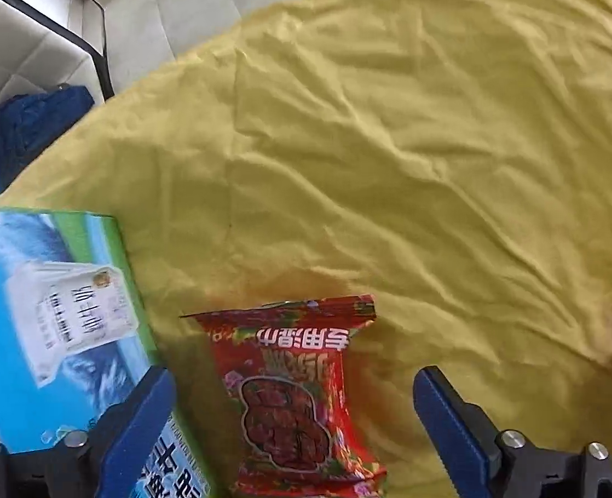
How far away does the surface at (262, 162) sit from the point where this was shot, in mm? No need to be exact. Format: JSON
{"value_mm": 138}

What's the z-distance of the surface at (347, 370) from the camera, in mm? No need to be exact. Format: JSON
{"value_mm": 145}

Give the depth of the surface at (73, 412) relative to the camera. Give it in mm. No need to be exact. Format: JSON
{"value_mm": 90}

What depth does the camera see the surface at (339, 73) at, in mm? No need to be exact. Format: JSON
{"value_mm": 136}

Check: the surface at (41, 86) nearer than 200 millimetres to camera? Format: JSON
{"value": false}

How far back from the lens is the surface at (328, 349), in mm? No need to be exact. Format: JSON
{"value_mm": 122}

